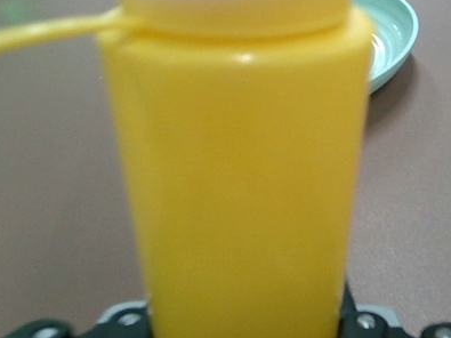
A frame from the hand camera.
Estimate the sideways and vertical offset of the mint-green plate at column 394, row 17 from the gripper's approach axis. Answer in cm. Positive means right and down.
(+9.1, -11.8)
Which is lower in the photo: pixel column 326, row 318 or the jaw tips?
pixel column 326, row 318
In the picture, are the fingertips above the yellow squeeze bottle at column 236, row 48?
no
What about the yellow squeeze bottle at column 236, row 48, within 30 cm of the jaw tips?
yes
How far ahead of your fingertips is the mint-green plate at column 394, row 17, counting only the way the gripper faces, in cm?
18.1
